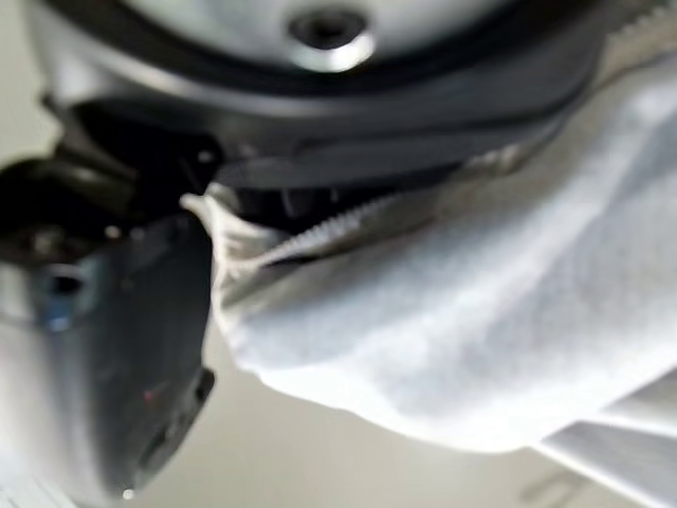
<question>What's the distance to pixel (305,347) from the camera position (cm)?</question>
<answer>9.2</answer>
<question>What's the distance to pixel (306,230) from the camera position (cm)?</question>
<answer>9.3</answer>
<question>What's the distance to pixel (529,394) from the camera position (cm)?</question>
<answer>8.6</answer>
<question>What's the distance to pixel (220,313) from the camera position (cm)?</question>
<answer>9.7</answer>
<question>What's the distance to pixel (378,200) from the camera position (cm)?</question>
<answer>8.5</answer>
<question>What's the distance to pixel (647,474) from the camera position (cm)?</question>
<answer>10.3</answer>
